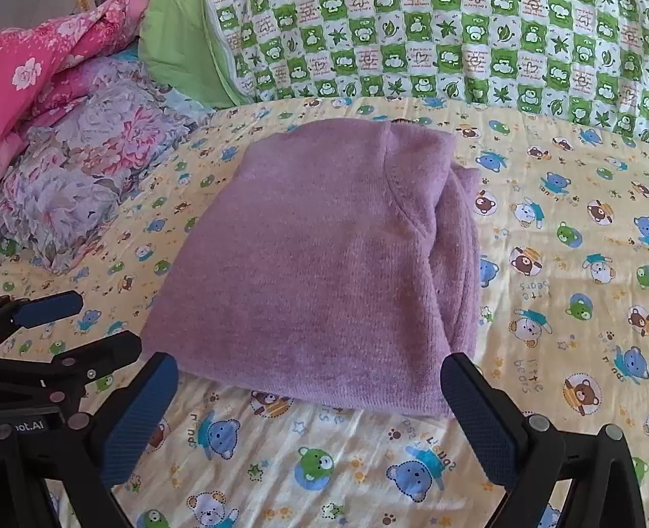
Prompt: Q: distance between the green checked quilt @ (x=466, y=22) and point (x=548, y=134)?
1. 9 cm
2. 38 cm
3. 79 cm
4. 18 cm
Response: 4. 18 cm

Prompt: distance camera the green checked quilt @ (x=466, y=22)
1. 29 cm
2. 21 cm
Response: 1. 29 cm

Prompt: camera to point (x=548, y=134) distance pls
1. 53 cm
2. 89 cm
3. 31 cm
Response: 3. 31 cm

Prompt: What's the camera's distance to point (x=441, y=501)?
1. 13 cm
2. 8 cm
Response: 1. 13 cm

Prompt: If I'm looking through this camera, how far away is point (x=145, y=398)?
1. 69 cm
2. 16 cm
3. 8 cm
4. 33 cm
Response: 3. 8 cm

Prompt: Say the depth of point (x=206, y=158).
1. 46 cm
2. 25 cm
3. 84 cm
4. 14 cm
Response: 1. 46 cm

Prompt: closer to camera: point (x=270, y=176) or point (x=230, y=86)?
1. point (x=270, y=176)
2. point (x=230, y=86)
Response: 1. point (x=270, y=176)

